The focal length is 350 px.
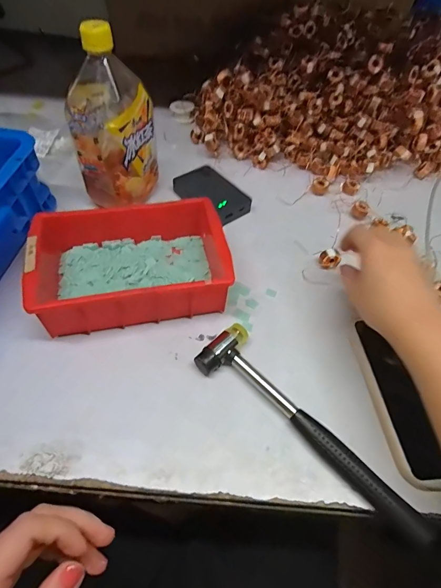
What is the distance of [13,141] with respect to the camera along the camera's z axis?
0.402m

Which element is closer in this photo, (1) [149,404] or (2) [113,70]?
(1) [149,404]

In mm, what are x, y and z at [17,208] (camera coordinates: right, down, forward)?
(-230, -97, 397)

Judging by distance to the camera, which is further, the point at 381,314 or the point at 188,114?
the point at 188,114

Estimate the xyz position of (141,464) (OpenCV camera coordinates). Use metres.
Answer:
(-0.068, 0.149, 0.304)

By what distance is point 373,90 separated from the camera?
1.789 ft

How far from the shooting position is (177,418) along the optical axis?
0.334m

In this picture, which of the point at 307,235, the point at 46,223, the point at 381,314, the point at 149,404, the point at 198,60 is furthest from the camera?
the point at 198,60

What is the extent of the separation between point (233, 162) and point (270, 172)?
6.2 cm

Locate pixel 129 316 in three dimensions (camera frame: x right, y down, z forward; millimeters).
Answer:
(-95, 23, 365)

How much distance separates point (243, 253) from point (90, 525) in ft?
1.051

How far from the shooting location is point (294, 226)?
1.606ft

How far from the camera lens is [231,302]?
1.334 feet

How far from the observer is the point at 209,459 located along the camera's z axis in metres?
0.310

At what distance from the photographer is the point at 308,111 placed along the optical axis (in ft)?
1.820

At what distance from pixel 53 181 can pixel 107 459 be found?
0.406 meters

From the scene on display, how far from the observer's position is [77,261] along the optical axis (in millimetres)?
411

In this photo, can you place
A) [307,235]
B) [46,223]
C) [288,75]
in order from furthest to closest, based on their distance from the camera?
[288,75], [307,235], [46,223]

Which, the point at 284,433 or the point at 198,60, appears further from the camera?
the point at 198,60

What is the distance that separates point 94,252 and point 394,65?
54.1 centimetres

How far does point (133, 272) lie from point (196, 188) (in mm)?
186

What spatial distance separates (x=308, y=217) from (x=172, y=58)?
539 millimetres

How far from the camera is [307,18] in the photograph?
0.550 metres
